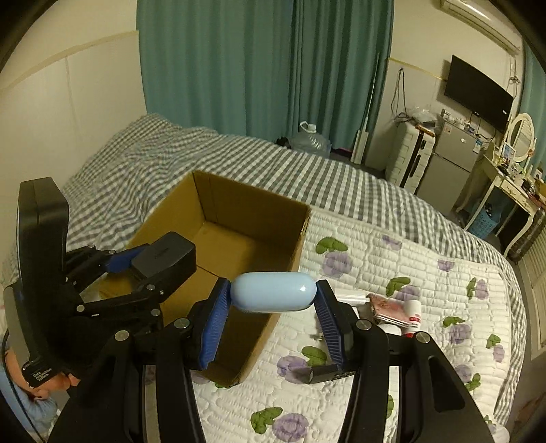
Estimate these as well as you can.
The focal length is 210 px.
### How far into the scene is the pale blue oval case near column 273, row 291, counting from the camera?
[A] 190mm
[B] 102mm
B

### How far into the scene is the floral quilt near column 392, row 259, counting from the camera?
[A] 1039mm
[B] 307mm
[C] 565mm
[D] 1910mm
B

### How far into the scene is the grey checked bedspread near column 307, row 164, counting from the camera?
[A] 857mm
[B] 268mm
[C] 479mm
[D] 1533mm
C

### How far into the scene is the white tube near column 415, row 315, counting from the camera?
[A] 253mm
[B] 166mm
A

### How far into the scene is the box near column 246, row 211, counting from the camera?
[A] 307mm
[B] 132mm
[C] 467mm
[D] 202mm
A

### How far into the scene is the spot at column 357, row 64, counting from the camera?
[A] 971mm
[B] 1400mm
B

